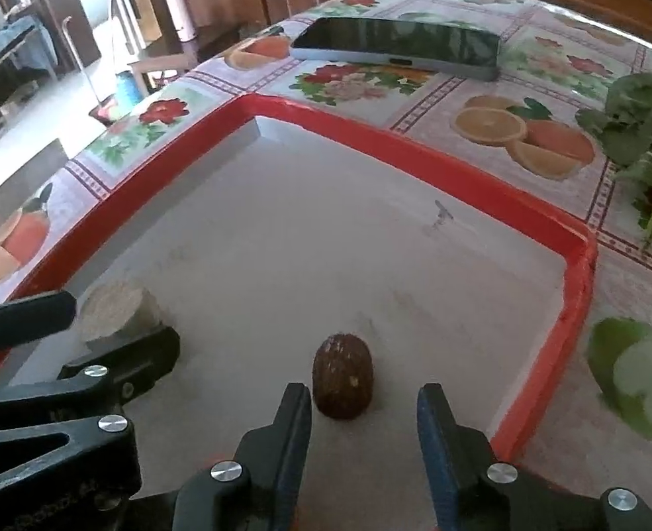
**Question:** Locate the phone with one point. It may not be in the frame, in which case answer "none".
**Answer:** 396,46

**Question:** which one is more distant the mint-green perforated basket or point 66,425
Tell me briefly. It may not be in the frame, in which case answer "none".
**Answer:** none

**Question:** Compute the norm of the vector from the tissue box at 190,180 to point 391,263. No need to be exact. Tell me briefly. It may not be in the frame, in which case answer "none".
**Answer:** none

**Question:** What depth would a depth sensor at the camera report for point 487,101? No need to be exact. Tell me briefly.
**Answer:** Roughly 23cm from the viewpoint.

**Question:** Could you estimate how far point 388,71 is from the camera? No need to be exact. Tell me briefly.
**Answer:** 27cm, roughly.

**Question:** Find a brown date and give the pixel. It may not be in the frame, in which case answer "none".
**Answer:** 341,384

